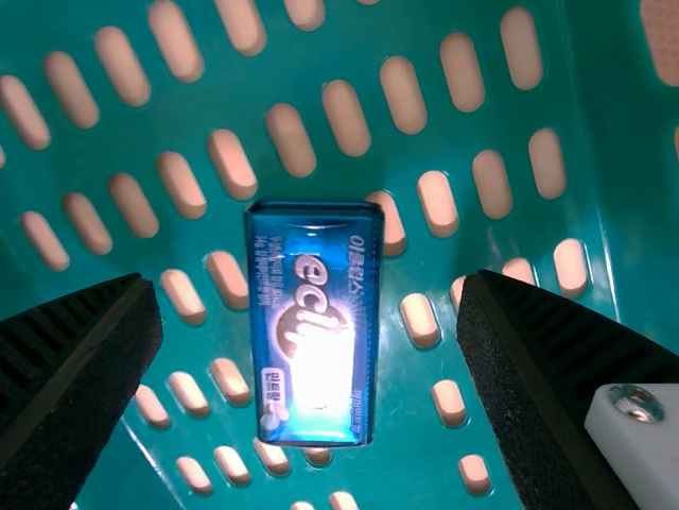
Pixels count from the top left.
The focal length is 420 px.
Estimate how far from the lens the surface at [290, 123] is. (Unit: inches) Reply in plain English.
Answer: I'd estimate 4.9 in.
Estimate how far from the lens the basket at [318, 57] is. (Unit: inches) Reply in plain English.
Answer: I'd estimate 4.7 in.
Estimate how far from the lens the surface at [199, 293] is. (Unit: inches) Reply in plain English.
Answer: I'd estimate 5.6 in.
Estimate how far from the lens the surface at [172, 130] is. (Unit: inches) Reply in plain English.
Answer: I'd estimate 4.9 in.
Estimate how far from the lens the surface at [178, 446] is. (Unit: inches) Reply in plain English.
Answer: I'd estimate 6.5 in.
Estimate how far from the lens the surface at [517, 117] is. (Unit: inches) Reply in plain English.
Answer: I'd estimate 4.9 in.
